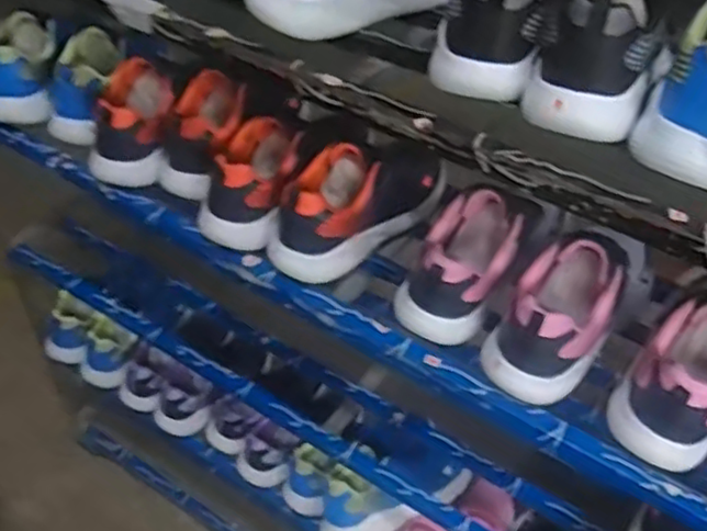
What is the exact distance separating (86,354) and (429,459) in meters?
0.58

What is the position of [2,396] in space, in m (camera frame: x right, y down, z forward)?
(-0.719, 0.269, 1.477)

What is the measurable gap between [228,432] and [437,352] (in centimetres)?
49.1

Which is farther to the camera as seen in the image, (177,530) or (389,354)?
(177,530)

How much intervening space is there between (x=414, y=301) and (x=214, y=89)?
0.35 meters

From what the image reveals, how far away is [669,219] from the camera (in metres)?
0.45

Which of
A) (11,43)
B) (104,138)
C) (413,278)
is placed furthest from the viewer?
(11,43)

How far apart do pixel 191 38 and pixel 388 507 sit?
676mm

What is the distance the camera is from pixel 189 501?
1315 mm

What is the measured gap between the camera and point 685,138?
457 millimetres

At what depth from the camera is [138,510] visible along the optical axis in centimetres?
135.4

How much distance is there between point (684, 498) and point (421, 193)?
0.39 metres

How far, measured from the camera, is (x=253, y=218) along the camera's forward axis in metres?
0.73

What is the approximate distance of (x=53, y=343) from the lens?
118.8 cm

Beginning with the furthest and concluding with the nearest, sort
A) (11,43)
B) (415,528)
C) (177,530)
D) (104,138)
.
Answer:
1. (177,530)
2. (415,528)
3. (11,43)
4. (104,138)

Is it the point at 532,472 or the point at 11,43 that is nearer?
the point at 11,43

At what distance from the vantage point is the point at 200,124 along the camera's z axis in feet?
2.50

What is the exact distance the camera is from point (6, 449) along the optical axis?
4.749 ft

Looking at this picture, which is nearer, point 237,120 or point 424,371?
point 424,371

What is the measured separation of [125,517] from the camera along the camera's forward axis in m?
1.35

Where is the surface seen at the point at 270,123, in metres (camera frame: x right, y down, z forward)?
(-0.087, -0.149, 0.755)

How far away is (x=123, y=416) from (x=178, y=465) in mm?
181

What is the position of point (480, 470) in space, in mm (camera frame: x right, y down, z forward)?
(154, 248, 873)
